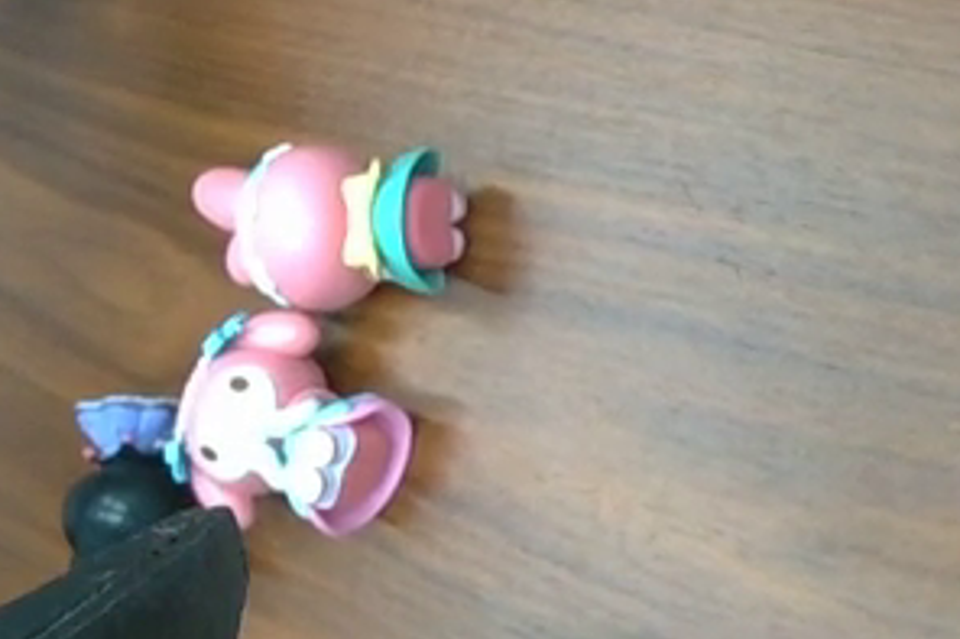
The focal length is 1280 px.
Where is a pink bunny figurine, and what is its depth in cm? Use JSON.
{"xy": [322, 222], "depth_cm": 31.8}
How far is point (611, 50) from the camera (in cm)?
32.9
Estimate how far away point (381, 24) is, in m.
0.36
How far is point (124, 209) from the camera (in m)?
0.39
